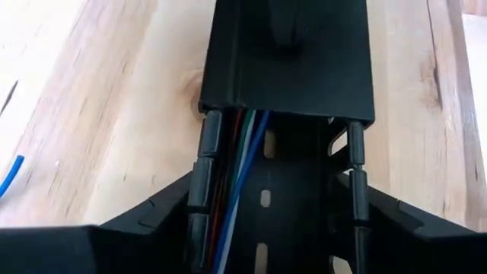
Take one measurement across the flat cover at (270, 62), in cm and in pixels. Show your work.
Real span ≈ 5.2 cm
Endpoints: (206, 62), (370, 62)
Apparent span = 370 - 206 = 164 px
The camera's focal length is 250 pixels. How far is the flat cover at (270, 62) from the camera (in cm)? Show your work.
Depth = focal length × real span / apparent span = 250 × 5.2 / 164 = 7.9 cm
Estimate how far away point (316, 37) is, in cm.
8.0
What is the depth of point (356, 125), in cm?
7.3
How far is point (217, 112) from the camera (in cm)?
7.3
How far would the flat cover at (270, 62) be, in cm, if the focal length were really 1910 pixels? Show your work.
Depth = focal length × real span / apparent span = 1910 × 5.2 / 164 = 60.6 cm
